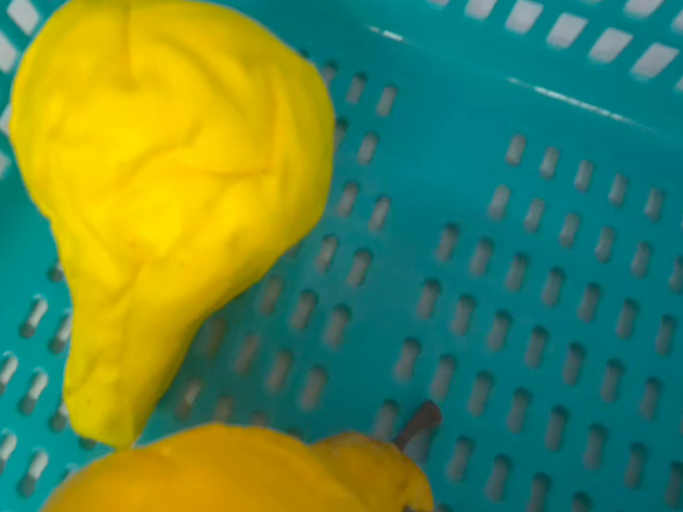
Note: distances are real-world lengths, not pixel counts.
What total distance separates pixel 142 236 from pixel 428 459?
88 millimetres

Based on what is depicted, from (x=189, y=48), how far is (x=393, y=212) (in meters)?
0.078

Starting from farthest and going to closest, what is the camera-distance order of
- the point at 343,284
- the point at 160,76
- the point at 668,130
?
the point at 668,130
the point at 343,284
the point at 160,76

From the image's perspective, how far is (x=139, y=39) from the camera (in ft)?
0.278

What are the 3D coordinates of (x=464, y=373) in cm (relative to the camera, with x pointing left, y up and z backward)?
(-2.8, -2.7, -14.4)

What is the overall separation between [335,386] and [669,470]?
0.255ft

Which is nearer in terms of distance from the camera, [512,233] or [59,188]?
[59,188]

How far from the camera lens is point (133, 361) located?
100 mm

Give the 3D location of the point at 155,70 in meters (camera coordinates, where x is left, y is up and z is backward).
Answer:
(0.031, 0.028, -0.083)

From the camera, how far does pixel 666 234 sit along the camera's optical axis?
0.528 feet

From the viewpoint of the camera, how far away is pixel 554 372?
0.148m

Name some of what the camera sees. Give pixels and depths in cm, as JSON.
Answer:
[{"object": "teal slotted plastic basket", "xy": [635, 268], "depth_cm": 16.0}, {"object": "brighter yellow pear", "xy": [165, 167], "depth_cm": 8.3}]

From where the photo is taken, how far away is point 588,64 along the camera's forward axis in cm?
15.7

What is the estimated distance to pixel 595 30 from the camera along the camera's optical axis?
149mm

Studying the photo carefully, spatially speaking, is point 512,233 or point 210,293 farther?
point 512,233

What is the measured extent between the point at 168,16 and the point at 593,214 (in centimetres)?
12.1

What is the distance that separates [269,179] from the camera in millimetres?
88

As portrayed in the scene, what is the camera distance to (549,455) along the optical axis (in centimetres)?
14.3
